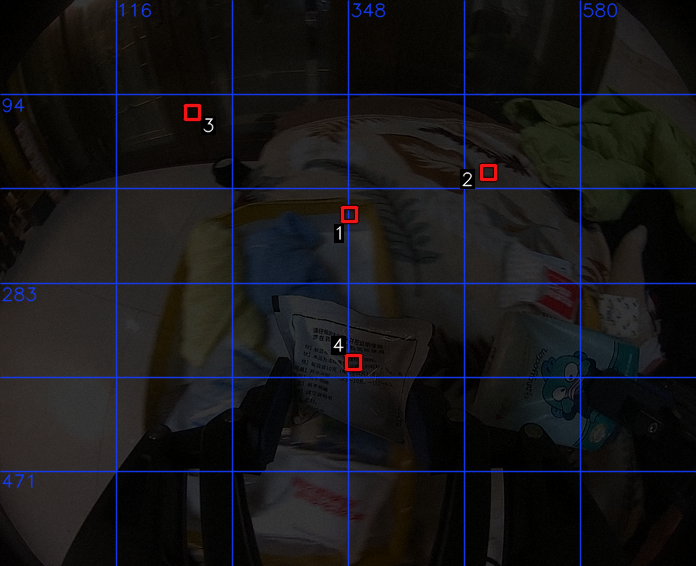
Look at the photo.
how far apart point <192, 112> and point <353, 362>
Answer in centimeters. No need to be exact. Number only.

131

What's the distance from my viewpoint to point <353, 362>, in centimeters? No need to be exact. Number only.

11

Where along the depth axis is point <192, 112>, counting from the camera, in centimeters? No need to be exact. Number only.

85

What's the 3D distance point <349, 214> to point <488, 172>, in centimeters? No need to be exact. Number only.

28

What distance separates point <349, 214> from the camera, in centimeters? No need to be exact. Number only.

25

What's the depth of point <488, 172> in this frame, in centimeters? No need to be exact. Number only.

35

